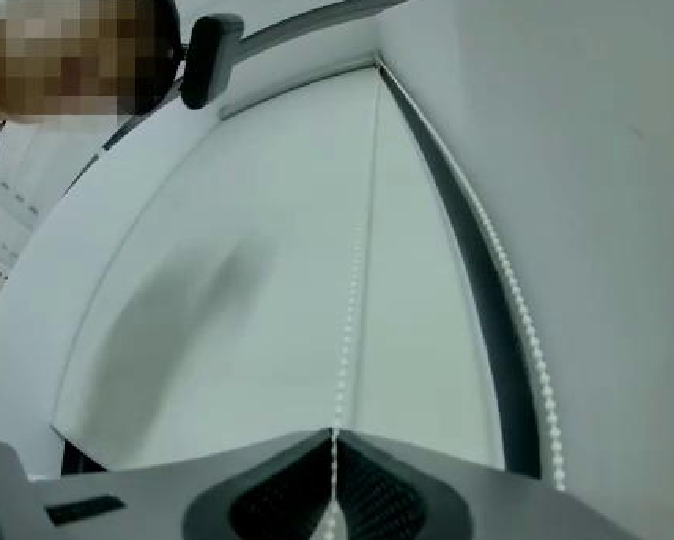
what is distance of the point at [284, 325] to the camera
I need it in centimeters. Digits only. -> 21.5
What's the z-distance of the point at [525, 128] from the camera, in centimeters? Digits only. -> 12.3
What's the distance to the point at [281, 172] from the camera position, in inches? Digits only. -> 16.5
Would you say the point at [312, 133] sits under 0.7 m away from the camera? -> yes
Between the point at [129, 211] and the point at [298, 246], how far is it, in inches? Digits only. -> 24.4
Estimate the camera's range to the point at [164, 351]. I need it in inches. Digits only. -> 9.4
